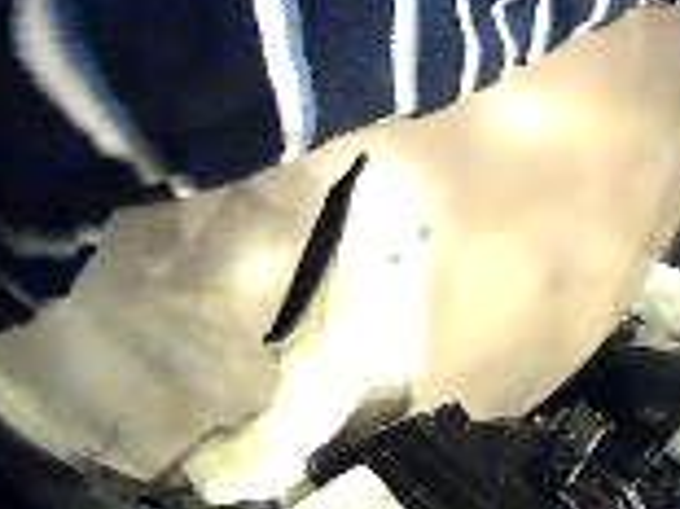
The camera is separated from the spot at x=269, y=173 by 11cm.
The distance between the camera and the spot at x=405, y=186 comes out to 13cm.
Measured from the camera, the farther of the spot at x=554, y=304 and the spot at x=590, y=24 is the spot at x=554, y=304.
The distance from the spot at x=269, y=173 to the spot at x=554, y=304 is 22cm.
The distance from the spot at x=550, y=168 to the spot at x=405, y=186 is 9cm.
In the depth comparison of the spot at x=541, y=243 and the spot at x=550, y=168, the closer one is the spot at x=550, y=168.
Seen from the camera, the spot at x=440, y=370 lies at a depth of 21cm.
